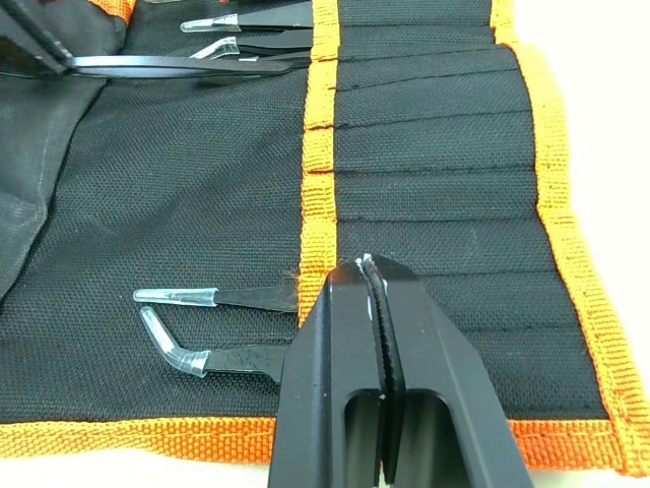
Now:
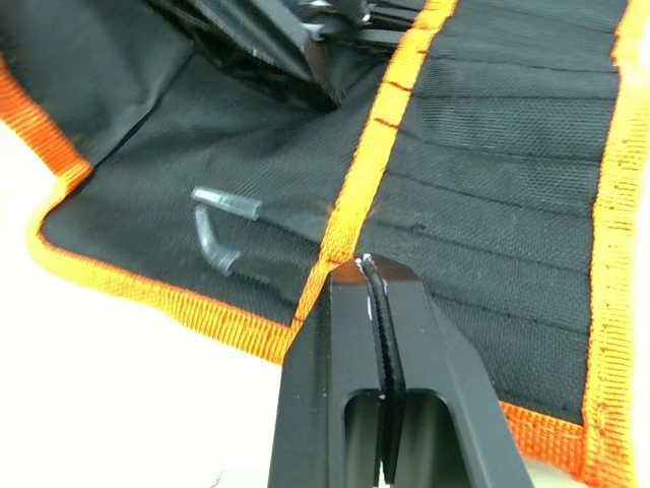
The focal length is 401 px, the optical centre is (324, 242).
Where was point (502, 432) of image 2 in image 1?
on the gripper
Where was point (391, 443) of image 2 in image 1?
on the gripper
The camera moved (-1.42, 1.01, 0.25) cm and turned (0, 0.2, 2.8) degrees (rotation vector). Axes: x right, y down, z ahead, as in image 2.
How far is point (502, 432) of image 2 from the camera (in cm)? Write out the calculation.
Same point in image 1: it moves with the camera, so can't triangulate
Estimated depth ≈ 5.5 cm
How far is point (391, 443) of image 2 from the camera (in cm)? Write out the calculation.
Same point in image 1: it moves with the camera, so can't triangulate
Estimated depth ≈ 6.2 cm
